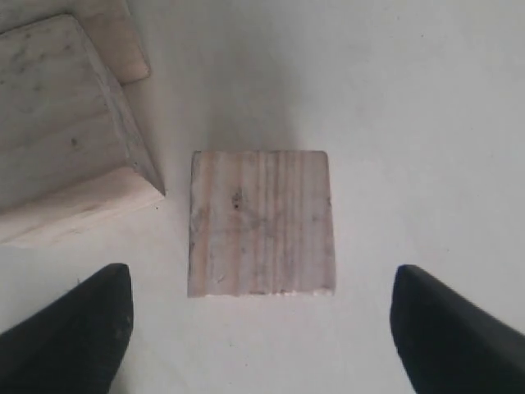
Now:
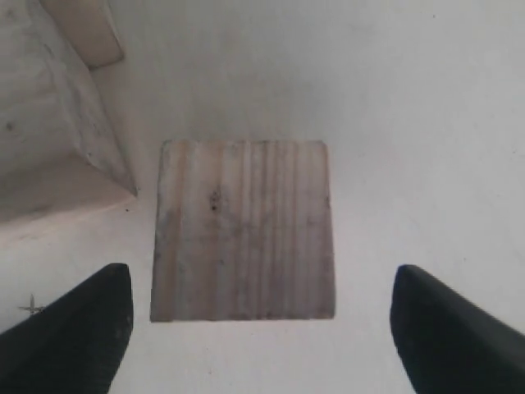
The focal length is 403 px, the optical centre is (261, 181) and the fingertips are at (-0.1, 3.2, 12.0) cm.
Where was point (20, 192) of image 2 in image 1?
[79, 194]
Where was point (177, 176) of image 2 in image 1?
[206, 180]
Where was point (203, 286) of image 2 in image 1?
[229, 268]
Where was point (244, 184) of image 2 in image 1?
[260, 186]
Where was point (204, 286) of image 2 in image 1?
[230, 268]
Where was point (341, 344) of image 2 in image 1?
[341, 318]
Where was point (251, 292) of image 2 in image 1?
[268, 274]
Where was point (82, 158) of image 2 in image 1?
[131, 167]
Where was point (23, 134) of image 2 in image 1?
[84, 148]
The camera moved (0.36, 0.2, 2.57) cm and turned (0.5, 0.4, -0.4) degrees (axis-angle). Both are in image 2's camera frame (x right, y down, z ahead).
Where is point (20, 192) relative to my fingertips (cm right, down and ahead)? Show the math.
Same point in image 1: (79, 194)
Lens distortion: small
With the camera's turn undone = (79, 194) rotated by (-0.5, -0.4, 0.4) degrees = (75, 196)
Parallax in x = 75 − 20 = 55 px
Pixels from centre = 75 − 261 = -186 px
Depth = (focal length × move right − pixels from centre × move ahead) / parallax = (403 × 0.36 − (-186) × 2.57) / 55 = (145.08 − (-478.02)) / 55 = 623.1 / 55 = 11.3 cm
Right of the camera = (x − centre x) × depth / focal length = (20 − 261) × 11.3 / 403 = -6.8 cm
Down from the camera = (y − centre y) × depth / focal length = (192 − 181) × 11.3 / 403 = 0.3 cm
Offset = (right, down, depth) − fingertips = (-6.8, 0.3, 11.3) − (-0.1, 3.2, 12.0) = (-6.7, -2.9, -0.7) cm
Is that point where the fingertips would close? no
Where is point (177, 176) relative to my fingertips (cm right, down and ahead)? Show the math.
Same point in image 1: (206, 180)
Lens distortion: small
With the camera's turn undone = (206, 180) rotated by (-0.5, -0.4, 0.4) degrees = (203, 183)
Parallax in x = 203 − 177 = 26 px
Pixels from centre = 203 − 261 = -58 px
Depth = (focal length × move right − pixels from centre × move ahead) / parallax = (403 × 0.36 − (-58) × 2.57) / 26 = (145.08 − (-149.06)) / 26 = 294.14 / 26 = 11.3 cm
Right of the camera = (x − centre x) × depth / focal length = (177 − 261) × 11.3 / 403 = -2.4 cm
Down from the camera = (y − centre y) × depth / focal length = (176 − 181) × 11.3 / 403 = -0.1 cm
Offset = (right, down, depth) − fingertips = (-2.4, -0.1, 11.3) − (-0.1, 3.2, 12.0) = (-2.3, -3.3, -0.7) cm
Is that point where the fingertips would close? no
